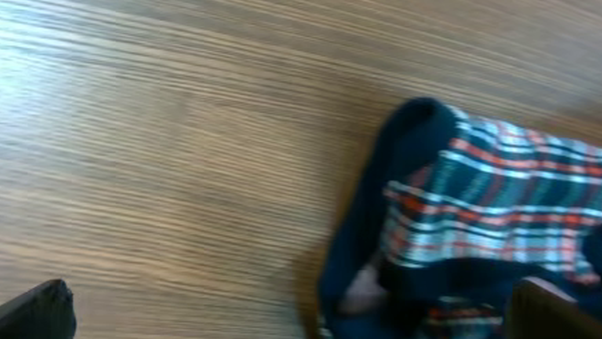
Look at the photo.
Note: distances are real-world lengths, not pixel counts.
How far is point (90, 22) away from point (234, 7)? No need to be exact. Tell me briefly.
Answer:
7 cm
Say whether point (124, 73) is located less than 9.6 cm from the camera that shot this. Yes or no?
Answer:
no
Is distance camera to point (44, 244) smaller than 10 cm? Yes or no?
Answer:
no
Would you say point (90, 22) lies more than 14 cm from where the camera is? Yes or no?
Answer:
yes
